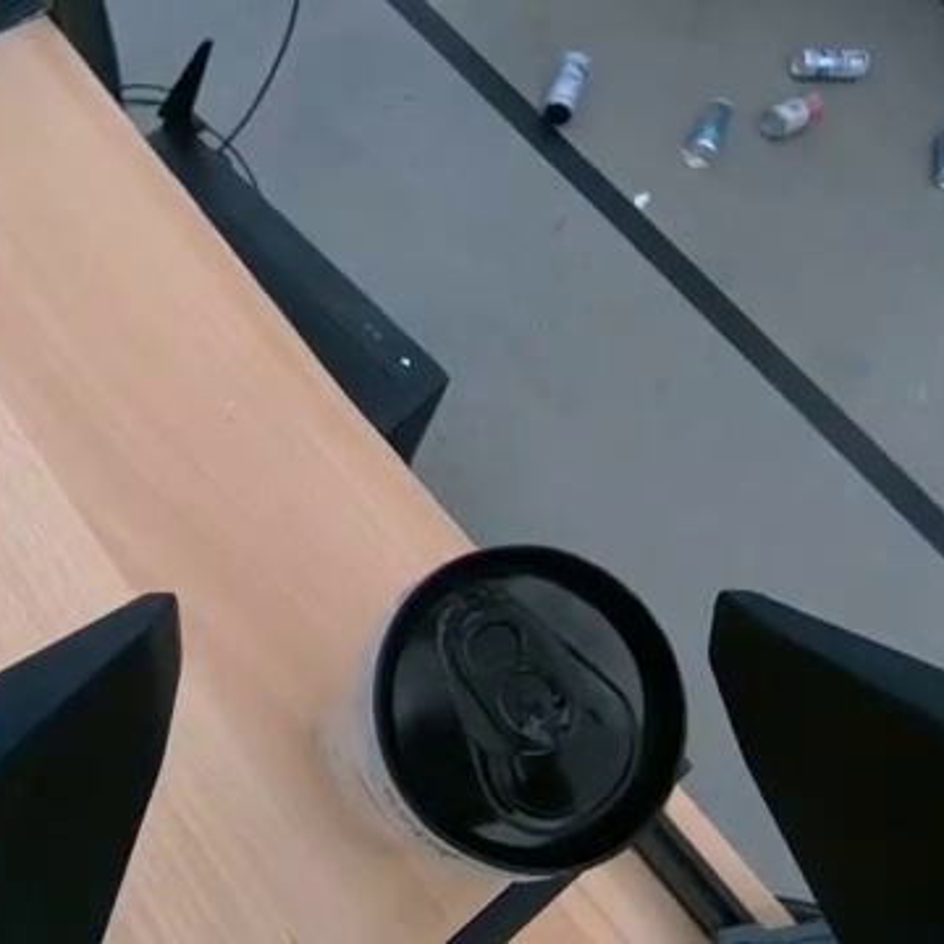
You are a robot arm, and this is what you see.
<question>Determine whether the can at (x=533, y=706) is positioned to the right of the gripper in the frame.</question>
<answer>Yes</answer>
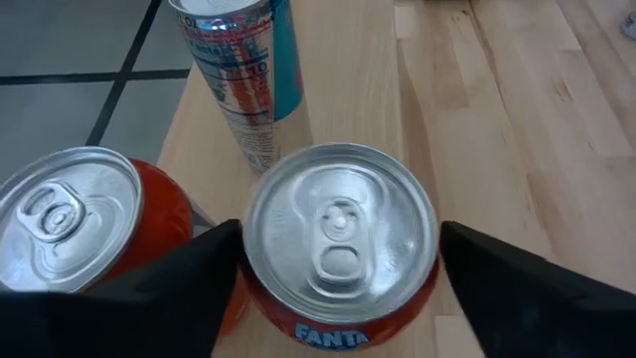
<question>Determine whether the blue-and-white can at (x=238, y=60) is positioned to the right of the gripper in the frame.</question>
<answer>No</answer>
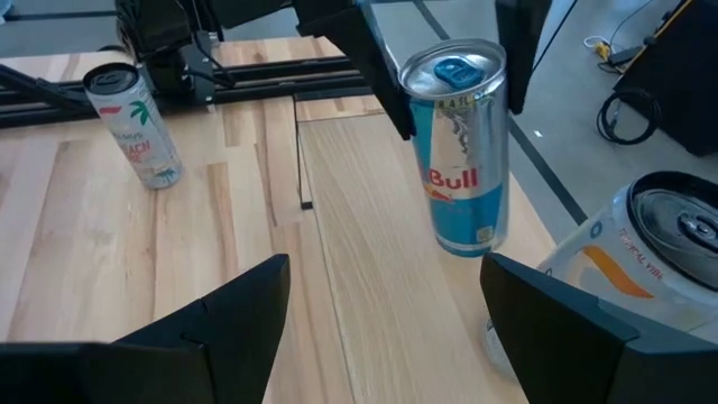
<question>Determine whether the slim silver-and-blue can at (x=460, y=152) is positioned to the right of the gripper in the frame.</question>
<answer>Yes</answer>
